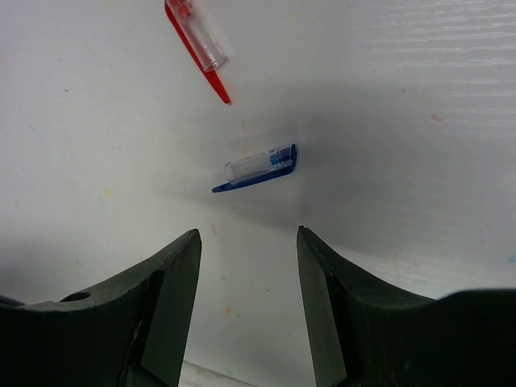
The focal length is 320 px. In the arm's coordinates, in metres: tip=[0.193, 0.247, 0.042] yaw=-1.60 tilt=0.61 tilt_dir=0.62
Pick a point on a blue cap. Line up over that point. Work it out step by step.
Blue cap: at (260, 167)
Spot straight below the gripper: (264, 219)
Offset right in the image ≈ -0.001 m
Offset up in the image ≈ 0.029 m
Image right, in the arm's axes = (cos(yaw), sin(yaw)) = (cos(-1.60), sin(-1.60)) = (-0.029, -1.000)
Image up, in the arm's axes = (-sin(yaw), cos(yaw)) = (1.000, -0.029)
Move = offset right * image right + offset up * image up = -0.001 * (-0.029, -1.000) + 0.029 * (1.000, -0.029) = (0.029, 0.000) m
New position = tip + move = (0.193, 0.247) + (0.029, 0.000) = (0.222, 0.247) m
Length of the move = sqrt(0.029^2 + 0.000^2) = 0.029 m
Lined up already (within 0.02 m)? 0.029 >= 0.02, so no
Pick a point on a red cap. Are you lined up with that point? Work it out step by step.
Red cap: at (197, 36)
Spot straight below the gripper: (264, 219)
Offset right in the image ≈ -0.027 m
Offset up in the image ≈ 0.086 m
Image right, in the arm's axes = (cos(yaw), sin(yaw)) = (cos(-1.60), sin(-1.60)) = (-0.029, -1.000)
Image up, in the arm's axes = (-sin(yaw), cos(yaw)) = (1.000, -0.029)
Move = offset right * image right + offset up * image up = -0.027 * (-0.029, -1.000) + 0.086 * (1.000, -0.029) = (0.087, 0.025) m
New position = tip + move = (0.193, 0.247) + (0.087, 0.025) = (0.280, 0.272) m
Length of the move = sqrt(0.087^2 + 0.025^2) = 0.091 m
Lined up (within 0.02 m)? 0.091 >= 0.02, so no
